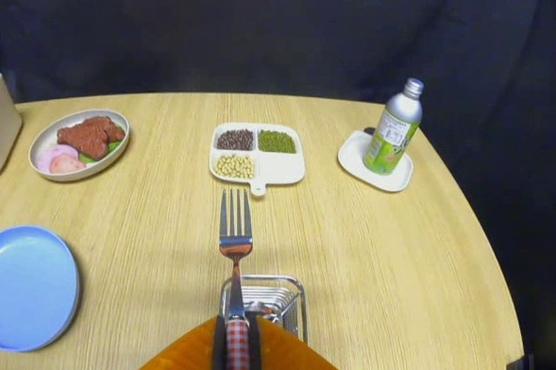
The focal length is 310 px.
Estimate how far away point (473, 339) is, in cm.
27.5
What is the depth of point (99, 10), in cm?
56.0
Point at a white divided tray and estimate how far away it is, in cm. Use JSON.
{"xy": [279, 168], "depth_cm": 49.2}
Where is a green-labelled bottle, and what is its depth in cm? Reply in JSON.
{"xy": [401, 113], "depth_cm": 39.3}
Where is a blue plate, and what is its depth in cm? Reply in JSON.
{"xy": [19, 283], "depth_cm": 32.4}
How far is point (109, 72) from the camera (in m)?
0.712
